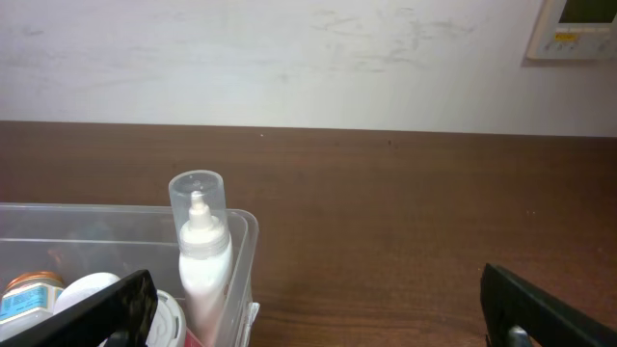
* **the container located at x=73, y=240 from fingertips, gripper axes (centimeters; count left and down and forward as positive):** +18.9, +8.4, +13.3
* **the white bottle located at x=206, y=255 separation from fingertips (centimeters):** 10.8
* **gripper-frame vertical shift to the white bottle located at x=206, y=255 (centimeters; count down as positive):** +5.1
